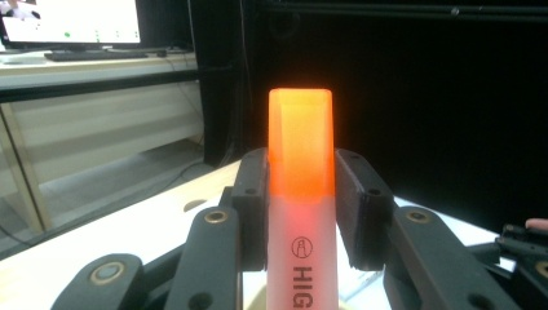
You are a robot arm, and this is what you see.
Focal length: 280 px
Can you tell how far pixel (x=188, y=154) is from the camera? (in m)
2.10m
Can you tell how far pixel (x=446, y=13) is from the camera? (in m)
0.69m
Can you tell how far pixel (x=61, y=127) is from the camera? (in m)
1.22m
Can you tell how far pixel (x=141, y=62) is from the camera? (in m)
1.36m
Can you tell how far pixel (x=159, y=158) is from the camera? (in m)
2.02m
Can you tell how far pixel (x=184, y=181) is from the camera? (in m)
1.78m
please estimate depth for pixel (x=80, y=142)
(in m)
1.31m
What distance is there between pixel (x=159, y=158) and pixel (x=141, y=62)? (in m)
0.83m
